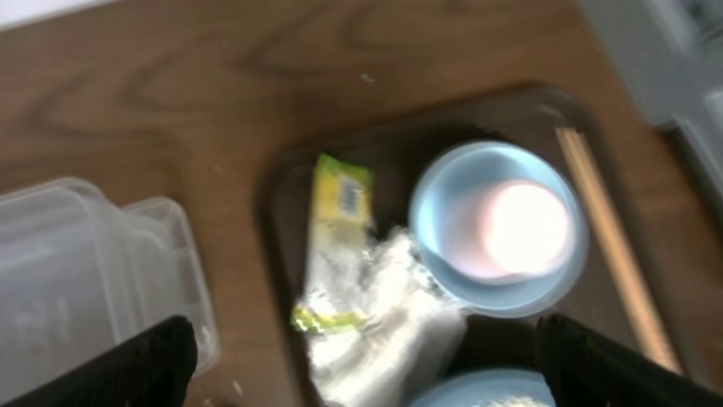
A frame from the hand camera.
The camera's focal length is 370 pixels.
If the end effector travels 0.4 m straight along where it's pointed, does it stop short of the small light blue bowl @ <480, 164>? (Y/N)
N
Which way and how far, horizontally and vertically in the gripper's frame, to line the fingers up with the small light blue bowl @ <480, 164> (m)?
Shift 0.087 m right and 0.021 m down.
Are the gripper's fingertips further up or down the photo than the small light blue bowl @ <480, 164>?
The gripper's fingertips are further down in the photo.
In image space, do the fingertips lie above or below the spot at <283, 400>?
In the frame, the fingertips are above the spot at <283, 400>.
